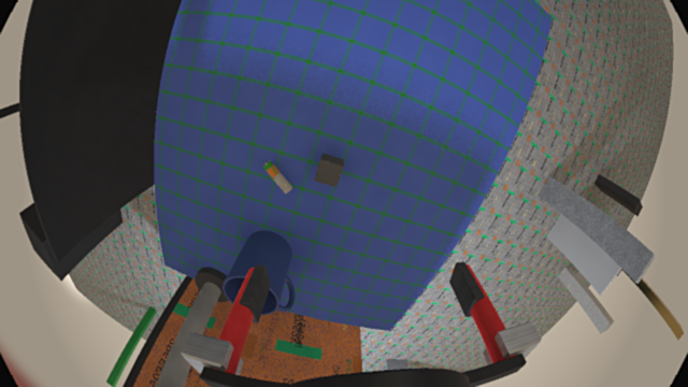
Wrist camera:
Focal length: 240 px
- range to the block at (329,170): 29.3 cm
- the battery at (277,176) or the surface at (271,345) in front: the battery at (277,176)
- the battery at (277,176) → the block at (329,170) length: 7.6 cm
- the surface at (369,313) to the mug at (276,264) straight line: 25.8 cm
